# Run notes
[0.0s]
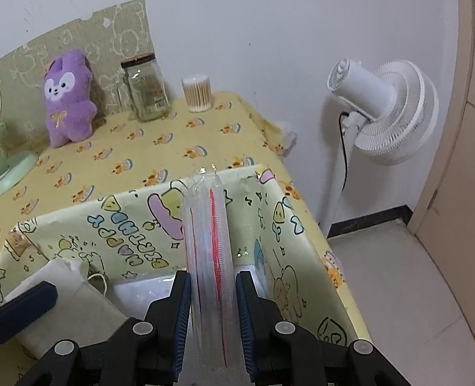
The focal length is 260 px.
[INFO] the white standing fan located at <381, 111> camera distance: 0.515 m.
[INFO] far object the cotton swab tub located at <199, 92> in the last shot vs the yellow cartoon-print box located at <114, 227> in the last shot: The cotton swab tub.
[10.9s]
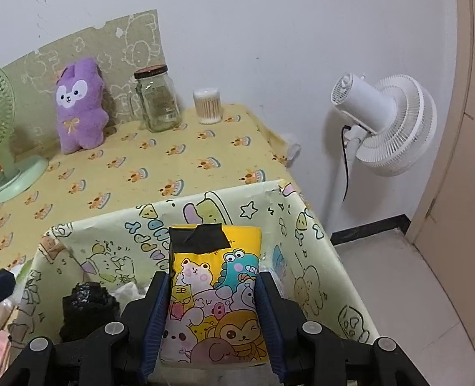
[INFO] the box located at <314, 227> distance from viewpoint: 0.149 m.
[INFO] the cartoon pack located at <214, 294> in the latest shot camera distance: 0.106 m.
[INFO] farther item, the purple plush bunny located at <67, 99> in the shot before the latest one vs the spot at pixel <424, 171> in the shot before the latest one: The spot at pixel <424, 171> in the shot before the latest one.
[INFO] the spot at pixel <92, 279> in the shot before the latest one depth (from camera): 0.178 m.
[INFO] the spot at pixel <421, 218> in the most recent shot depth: 1.029 m.
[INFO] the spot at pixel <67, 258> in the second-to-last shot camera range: 0.161 m.
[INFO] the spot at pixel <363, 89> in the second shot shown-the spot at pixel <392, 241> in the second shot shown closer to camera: The spot at pixel <363, 89> in the second shot shown.
